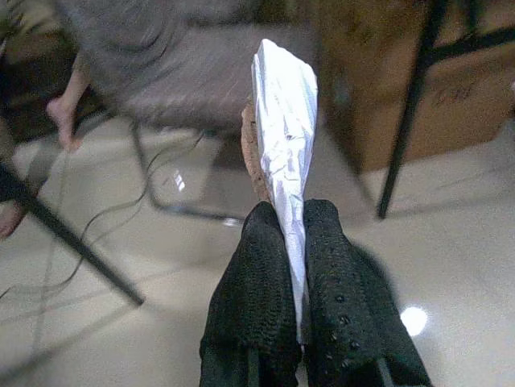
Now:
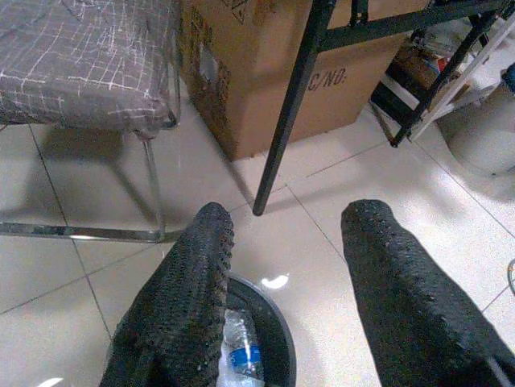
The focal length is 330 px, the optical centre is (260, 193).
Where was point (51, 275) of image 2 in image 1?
[216, 247]
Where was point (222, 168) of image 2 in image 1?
[349, 179]
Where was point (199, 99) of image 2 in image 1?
[333, 122]
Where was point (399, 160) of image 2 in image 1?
out of view
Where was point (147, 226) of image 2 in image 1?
hidden
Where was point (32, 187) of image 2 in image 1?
[207, 187]
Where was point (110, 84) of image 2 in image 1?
hidden
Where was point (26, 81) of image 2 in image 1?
[222, 101]
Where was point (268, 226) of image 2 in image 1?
[390, 230]
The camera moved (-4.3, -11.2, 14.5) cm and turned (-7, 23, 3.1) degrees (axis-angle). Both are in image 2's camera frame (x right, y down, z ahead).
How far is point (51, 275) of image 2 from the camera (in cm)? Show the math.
Same point in image 1: (216, 247)
Lens distortion: small
Corrected for the turn = (216, 247) rotated by (7, -23, -3.1) degrees = (69, 217)
Disparity in y = 217 - 275 = -58 px
Pixels from centre = 217 - 193 = 24 px
Depth = (focal length * move down - pixels from centre * move ahead) / disparity = (330 * (-11.2) - 24 * 14.5) / (-58) = (-3696 - 348) / (-58) = -4044 / (-58) = 69.7 cm
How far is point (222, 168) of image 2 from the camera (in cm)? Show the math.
Same point in image 1: (349, 179)
Lens distortion: small
Corrected for the turn = (349, 179) rotated by (7, -23, -3.1) degrees = (212, 137)
Disparity in y = 137 - 168 = -31 px
Pixels from centre = 137 - 193 = -56 px
Depth = (focal length * move down - pixels from centre * move ahead) / disparity = (330 * (-11.2) - (-56) * 14.5) / (-31) = (-3696 - (-812)) / (-31) = -2884 / (-31) = 93.0 cm
